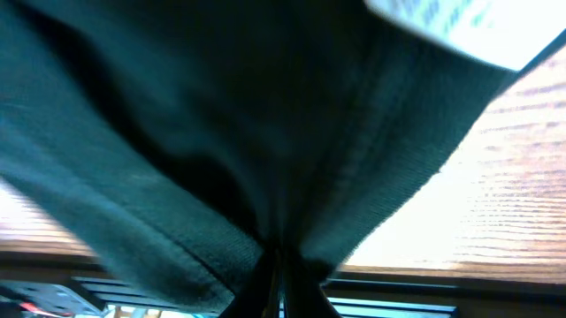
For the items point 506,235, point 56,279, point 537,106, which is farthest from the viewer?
point 56,279

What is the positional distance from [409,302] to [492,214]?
0.083 meters

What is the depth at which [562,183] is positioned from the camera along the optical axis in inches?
5.04

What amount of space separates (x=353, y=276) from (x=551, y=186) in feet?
0.415

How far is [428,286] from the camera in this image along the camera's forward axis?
171 mm

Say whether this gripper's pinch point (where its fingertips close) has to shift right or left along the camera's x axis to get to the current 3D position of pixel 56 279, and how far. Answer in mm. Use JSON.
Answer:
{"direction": "left", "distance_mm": 196}

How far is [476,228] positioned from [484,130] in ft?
0.226

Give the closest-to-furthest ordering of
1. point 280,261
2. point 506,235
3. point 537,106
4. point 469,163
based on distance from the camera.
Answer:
point 280,261 < point 537,106 < point 469,163 < point 506,235

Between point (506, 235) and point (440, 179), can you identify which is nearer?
point (440, 179)

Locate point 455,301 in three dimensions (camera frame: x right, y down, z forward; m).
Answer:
(0.112, 0.092, 0.182)

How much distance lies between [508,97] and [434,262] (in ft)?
0.389

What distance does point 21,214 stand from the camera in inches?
8.91

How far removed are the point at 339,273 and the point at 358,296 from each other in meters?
0.020

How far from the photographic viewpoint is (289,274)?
7.3 centimetres

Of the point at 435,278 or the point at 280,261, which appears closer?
the point at 280,261

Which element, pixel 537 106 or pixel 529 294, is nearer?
pixel 537 106

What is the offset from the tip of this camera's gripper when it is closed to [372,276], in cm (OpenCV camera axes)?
(6.6, 5.0, 10.8)

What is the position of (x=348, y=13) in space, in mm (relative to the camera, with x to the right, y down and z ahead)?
(21, -45, 89)

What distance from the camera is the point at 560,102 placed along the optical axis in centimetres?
10.4

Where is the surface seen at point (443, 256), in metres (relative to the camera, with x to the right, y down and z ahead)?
(0.101, 0.062, 0.177)

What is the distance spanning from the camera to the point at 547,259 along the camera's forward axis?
0.537 ft

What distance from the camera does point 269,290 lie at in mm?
65

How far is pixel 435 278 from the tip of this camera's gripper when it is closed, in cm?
13.7

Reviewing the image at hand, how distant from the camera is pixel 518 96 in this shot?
0.345 feet

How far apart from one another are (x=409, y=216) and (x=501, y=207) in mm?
43

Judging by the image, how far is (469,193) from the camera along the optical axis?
141 millimetres

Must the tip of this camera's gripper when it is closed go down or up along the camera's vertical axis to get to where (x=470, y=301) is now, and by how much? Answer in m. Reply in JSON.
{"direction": "down", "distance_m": 0.057}
